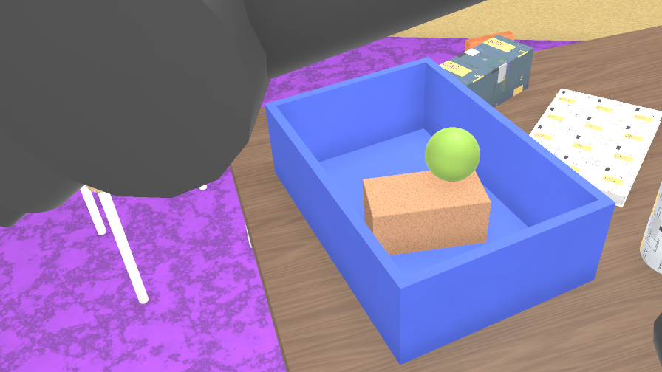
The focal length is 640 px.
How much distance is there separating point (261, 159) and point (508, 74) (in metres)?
0.420

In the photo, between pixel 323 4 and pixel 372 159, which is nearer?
pixel 323 4

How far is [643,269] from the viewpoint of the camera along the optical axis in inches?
30.01

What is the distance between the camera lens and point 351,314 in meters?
0.737

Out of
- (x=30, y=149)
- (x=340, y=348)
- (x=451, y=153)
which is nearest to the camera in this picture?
(x=30, y=149)

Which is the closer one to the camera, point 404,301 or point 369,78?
point 404,301

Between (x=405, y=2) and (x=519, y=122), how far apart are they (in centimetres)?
83.1

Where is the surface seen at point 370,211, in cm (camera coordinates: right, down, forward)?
(4.8, 3.1, 77.3)

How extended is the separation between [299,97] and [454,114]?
221 millimetres

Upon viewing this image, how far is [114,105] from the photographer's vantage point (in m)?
0.239

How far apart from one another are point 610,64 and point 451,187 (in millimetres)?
536

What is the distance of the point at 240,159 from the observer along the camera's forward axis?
3.243 feet

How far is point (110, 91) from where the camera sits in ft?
0.770

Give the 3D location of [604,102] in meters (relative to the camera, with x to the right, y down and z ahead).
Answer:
(0.432, -0.132, 1.011)

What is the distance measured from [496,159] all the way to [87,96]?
682 mm

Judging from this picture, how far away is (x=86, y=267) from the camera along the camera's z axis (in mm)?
2049

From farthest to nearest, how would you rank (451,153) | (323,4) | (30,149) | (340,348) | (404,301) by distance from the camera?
(451,153) → (340,348) → (404,301) → (30,149) → (323,4)

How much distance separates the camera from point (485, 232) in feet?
2.617

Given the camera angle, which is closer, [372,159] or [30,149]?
[30,149]

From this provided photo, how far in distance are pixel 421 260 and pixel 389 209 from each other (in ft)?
0.265

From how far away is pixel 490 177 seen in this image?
875mm

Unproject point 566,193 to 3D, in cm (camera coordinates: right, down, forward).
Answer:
(26.9, 0.8, 73.1)

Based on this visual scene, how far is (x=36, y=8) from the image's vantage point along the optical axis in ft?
0.710
